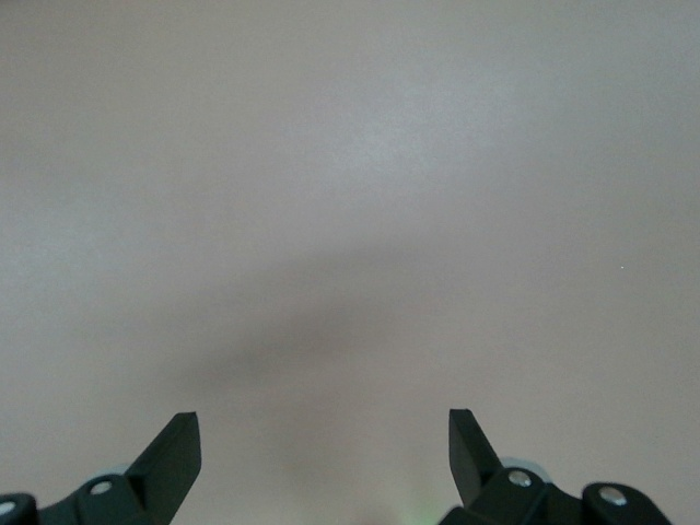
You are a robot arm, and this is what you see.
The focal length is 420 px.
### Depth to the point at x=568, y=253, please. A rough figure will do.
61 cm

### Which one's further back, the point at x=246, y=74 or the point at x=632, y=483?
The point at x=632, y=483

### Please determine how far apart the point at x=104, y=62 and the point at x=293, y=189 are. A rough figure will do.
31 cm

